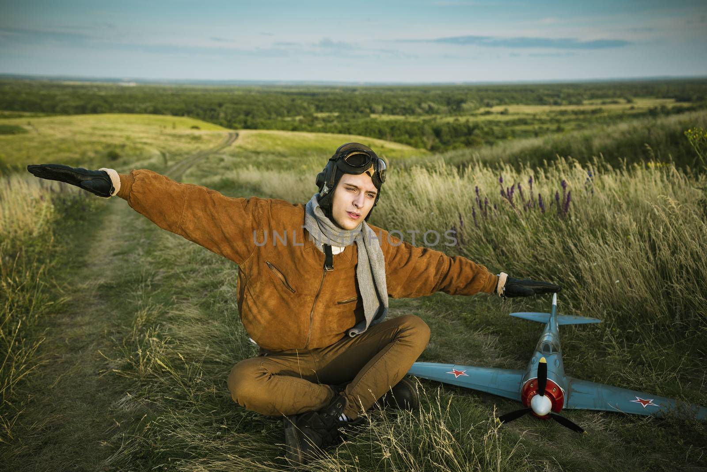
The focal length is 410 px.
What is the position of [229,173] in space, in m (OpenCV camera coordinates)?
(-5.12, -2.58, 17.03)

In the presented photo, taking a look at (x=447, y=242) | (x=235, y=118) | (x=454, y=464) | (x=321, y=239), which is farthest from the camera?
(x=235, y=118)

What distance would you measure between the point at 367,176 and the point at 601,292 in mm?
2776

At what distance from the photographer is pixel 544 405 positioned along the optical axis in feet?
8.36

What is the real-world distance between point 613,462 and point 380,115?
74.0 metres

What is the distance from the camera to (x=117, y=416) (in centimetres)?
299

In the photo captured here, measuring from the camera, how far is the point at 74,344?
411cm

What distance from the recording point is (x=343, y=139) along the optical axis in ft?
108

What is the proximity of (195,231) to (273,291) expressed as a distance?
60 centimetres

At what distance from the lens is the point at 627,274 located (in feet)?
12.9

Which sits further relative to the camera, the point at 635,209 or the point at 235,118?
the point at 235,118

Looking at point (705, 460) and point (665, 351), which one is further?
point (665, 351)

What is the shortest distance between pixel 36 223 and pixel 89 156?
2294cm

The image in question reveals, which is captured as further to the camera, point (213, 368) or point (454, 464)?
point (213, 368)

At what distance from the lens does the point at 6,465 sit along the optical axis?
8.37ft

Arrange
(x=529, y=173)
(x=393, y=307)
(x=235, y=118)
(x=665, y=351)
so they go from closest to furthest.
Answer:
(x=665, y=351) → (x=393, y=307) → (x=529, y=173) → (x=235, y=118)

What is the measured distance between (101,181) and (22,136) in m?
37.0

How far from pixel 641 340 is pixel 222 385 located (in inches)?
140

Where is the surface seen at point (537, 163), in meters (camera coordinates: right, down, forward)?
(5.87, -2.32, 13.16)

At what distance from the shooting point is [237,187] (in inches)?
509

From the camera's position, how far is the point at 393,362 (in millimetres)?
2590

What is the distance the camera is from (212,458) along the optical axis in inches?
96.7

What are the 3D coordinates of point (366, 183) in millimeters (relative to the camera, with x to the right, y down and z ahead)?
(84, -325, 2580)
